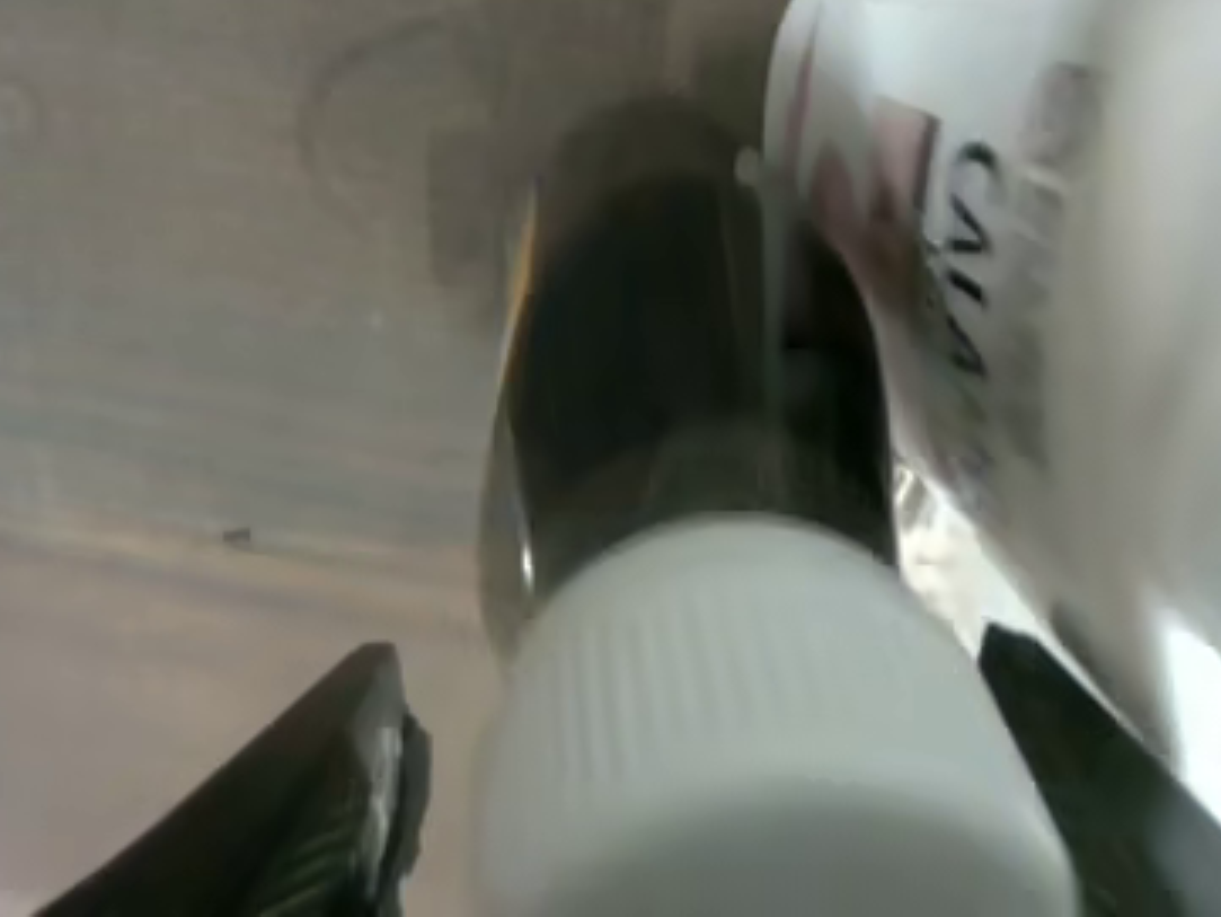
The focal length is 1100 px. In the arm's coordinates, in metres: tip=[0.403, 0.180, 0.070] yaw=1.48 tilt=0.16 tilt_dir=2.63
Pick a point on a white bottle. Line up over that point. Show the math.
White bottle: pixel (1199, 238)
Spot straight below the gripper: (616, 395)
Gap right in the image: about 0.037 m
Gap up in the image: about 0.044 m
Image right, in the arm's axes = (cos(yaw), sin(yaw)) = (cos(1.48), sin(1.48)) = (0.091, 0.996)
Image up, in the arm's axes = (-sin(yaw), cos(yaw)) = (-0.996, 0.091)
Move = gap right * image right + gap up * image up = 0.037 * (0.091, 0.996) + 0.044 * (-0.996, 0.091) = (-0.040, 0.041) m
Goal = tip + move = (0.403, 0.180) + (-0.040, 0.041) = (0.363, 0.221) m
Length of the move = sqrt((-0.040)^2 + 0.041^2) = 0.057 m
Lined up before the move (within 0.02 m)? 0.057 >= 0.02, so no
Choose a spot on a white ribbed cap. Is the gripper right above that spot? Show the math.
White ribbed cap: pixel (739, 712)
Spot straight below the gripper: (616, 395)
Gap right in the image: about 0.003 m
Gap up in the image: about 0.020 m, after correcting for the viewing angle (in raw pixels, the point is below the landing spot)
Image right, in the arm's axes = (cos(yaw), sin(yaw)) = (cos(1.48), sin(1.48)) = (0.091, 0.996)
Image up, in the arm's axes = (-sin(yaw), cos(yaw)) = (-0.996, 0.091)
Move = gap right * image right + gap up * image up = 0.003 * (0.091, 0.996) + 0.020 * (-0.996, 0.091) = (-0.020, 0.005) m
Goal = tip + move = (0.403, 0.180) + (-0.020, 0.005) = (0.383, 0.185) m
Length of the move = sqrt((-0.020)^2 + 0.005^2) = 0.021 m
Lined up (within 0.02 m)? 0.021 >= 0.02, so no
